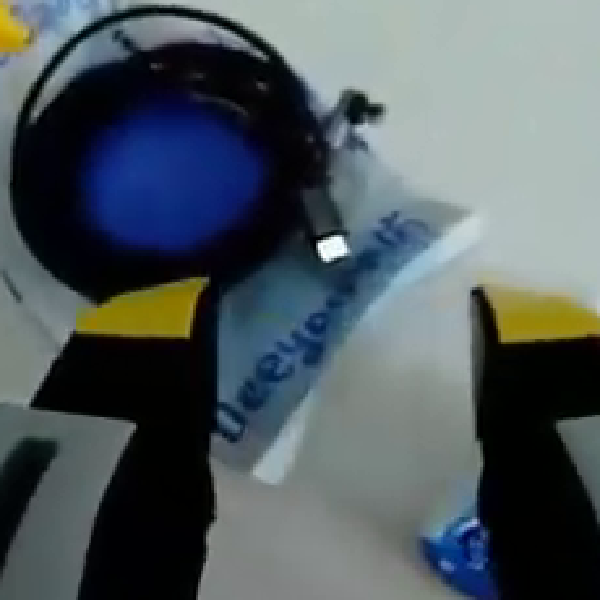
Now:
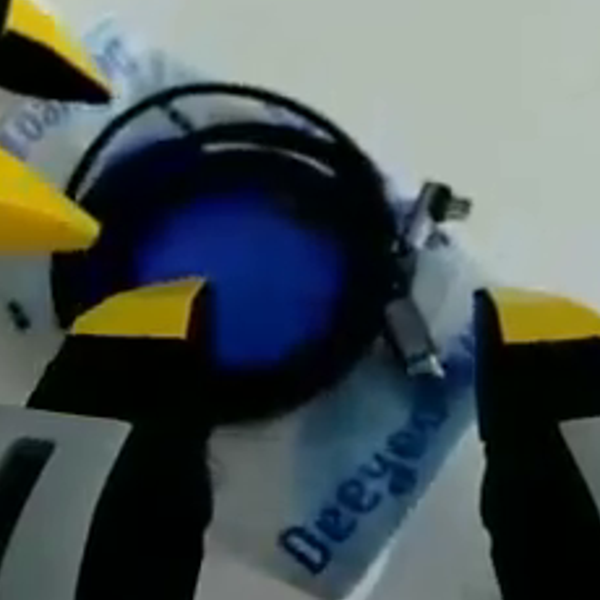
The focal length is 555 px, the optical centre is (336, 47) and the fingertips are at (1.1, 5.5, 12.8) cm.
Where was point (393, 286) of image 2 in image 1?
[305, 175]
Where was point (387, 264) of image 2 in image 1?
[303, 157]
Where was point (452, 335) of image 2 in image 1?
[367, 229]
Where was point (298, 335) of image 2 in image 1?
[221, 226]
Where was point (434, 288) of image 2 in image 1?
[350, 186]
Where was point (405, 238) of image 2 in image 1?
[323, 138]
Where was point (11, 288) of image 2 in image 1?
out of view
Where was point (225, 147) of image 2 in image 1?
[166, 65]
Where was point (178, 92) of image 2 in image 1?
[125, 15]
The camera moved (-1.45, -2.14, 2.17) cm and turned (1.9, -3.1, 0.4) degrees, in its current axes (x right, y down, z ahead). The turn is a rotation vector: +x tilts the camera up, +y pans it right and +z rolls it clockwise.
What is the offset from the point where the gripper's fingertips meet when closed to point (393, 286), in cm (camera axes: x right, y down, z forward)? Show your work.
Match in image 1: (305, 175)
Lens distortion: too large to triangulate
Estimated depth ≈ 14.1 cm
Right of the camera ≈ 1.5 cm
Down from the camera ≈ 6.5 cm
Offset = (right, down, depth) - fingertips = (1.5, 6.5, 14.1) - (1.1, 5.5, 12.8) = (0.4, 1.0, 1.3) cm
Between the fingers? maybe
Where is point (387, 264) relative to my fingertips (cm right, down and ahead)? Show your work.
Match in image 1: (303, 157)
Lens distortion: too large to triangulate
Estimated depth ≈ 14.7 cm
Right of the camera ≈ 1.4 cm
Down from the camera ≈ 6.1 cm
Offset = (right, down, depth) - fingertips = (1.4, 6.1, 14.7) - (1.1, 5.5, 12.8) = (0.3, 0.6, 1.9) cm
Between the fingers? no
